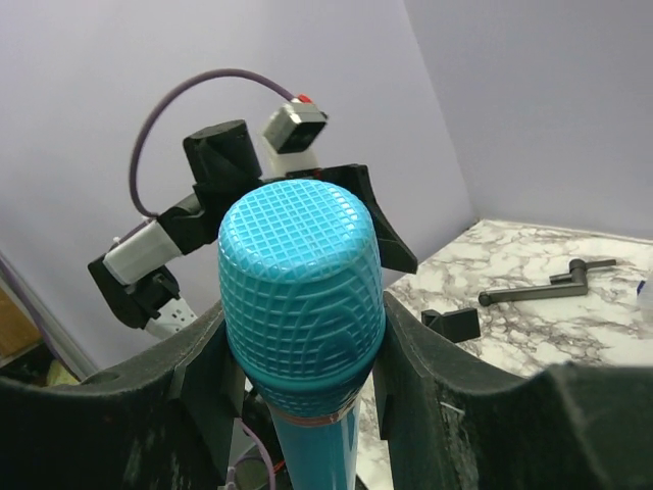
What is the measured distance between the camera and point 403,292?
0.989m

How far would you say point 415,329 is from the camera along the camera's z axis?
10.1 cm

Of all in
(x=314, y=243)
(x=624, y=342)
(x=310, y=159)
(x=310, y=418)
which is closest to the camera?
(x=314, y=243)

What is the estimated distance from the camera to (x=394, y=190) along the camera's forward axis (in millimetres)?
1063

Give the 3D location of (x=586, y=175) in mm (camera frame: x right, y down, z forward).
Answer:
(543, -154, 837)

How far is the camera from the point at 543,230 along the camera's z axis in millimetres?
976

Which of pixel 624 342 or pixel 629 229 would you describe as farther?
pixel 629 229

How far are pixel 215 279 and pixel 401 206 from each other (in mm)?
519

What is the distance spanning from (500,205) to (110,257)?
0.955 metres

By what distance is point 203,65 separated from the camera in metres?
0.799

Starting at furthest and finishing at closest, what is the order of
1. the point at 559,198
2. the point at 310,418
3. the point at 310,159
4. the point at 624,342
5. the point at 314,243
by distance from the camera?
the point at 559,198 > the point at 624,342 > the point at 310,159 > the point at 310,418 > the point at 314,243

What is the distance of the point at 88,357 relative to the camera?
0.795 m

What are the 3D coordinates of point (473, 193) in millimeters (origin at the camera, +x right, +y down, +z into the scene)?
(420, -159, 1161)

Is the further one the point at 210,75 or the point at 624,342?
the point at 210,75

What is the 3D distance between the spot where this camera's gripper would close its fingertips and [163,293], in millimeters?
550

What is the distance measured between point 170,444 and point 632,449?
6.7cm

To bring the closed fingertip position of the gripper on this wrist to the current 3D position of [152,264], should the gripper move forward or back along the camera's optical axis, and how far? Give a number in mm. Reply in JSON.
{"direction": "forward", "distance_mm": 398}

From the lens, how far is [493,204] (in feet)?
3.670

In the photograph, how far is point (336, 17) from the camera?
0.904m

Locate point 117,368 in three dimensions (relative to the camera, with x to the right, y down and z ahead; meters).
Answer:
(-0.043, 0.025, 0.081)

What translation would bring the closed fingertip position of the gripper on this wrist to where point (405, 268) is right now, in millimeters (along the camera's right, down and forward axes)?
(80, 1, 241)

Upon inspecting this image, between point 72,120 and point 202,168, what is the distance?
483mm

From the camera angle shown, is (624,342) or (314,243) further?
(624,342)

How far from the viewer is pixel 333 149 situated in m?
0.962

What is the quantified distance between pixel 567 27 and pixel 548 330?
21.59 inches

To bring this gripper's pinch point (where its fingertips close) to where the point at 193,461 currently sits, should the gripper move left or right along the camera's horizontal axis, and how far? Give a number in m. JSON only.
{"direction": "left", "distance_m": 0.022}

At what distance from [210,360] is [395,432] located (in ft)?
0.157
